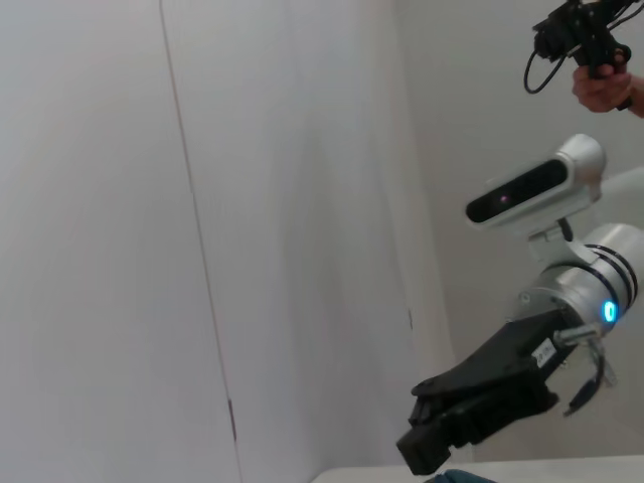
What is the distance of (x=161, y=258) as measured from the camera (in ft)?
2.001

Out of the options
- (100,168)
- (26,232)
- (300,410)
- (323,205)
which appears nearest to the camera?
(26,232)

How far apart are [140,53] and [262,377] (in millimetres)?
393

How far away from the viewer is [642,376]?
1509 mm

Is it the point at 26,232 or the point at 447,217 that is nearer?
the point at 26,232

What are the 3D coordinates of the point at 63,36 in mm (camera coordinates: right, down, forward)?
(-220, -182, 542)

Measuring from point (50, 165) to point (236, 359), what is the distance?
0.307 meters

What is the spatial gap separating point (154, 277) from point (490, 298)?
1.254 meters

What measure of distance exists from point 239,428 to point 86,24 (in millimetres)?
443

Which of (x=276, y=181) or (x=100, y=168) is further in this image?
(x=276, y=181)

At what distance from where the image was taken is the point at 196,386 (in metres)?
0.627

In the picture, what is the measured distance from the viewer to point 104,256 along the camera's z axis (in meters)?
0.539

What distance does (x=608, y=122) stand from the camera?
1.543m

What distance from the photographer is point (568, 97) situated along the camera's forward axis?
5.170 ft

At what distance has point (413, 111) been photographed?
174.1cm

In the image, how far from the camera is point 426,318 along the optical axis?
1.500 meters

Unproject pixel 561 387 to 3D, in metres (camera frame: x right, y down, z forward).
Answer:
(0.631, 0.368, 1.584)

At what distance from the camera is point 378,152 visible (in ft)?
4.476

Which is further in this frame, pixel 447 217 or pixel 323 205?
pixel 447 217

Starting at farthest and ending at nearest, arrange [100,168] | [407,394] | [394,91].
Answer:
[394,91], [407,394], [100,168]

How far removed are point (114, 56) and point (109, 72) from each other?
2.2 cm

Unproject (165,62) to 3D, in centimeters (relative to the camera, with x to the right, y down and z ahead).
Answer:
(-16.4, -19.9, 67.5)

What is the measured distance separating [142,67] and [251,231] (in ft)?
0.788
